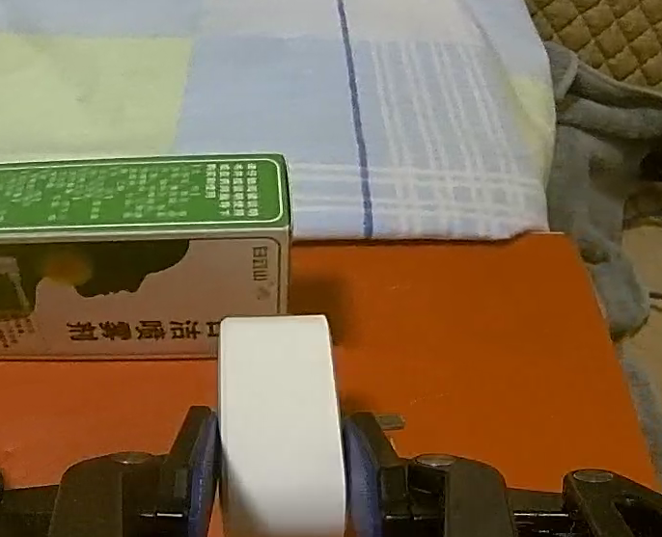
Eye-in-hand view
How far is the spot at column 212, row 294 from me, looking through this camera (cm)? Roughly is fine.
20cm
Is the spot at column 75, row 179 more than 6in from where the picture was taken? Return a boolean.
True
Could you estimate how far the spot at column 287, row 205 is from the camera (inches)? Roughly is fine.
8in
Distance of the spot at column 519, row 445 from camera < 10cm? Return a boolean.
False
